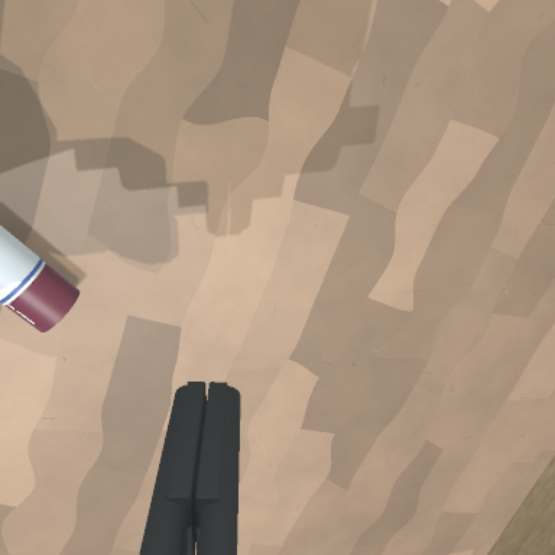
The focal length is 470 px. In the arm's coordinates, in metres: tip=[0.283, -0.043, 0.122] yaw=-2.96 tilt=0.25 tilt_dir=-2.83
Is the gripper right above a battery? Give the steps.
Battery: pixel (15, 276)
Where the gripper would land: (171, 274)
Offset right in the picture ≈ -0.068 m
Offset up in the picture ≈ 0.015 m
Picture right, in the arm's axes = (cos(yaw), sin(yaw)) = (cos(-2.96), sin(-2.96)) = (-0.984, -0.181)
Picture up, in the arm's axes = (-sin(yaw), cos(yaw)) = (0.181, -0.984)
Move = offset right * picture right + offset up * picture up = -0.068 * (-0.984, -0.181) + 0.015 * (0.181, -0.984) = (0.070, -0.002) m
New position = tip + move = (0.283, -0.043) + (0.070, -0.002) = (0.353, -0.045) m
Length of the move = sqrt(0.070^2 + (-0.002)^2) = 0.070 m
Lined up (within 0.02 m)? 0.070 >= 0.02, so no
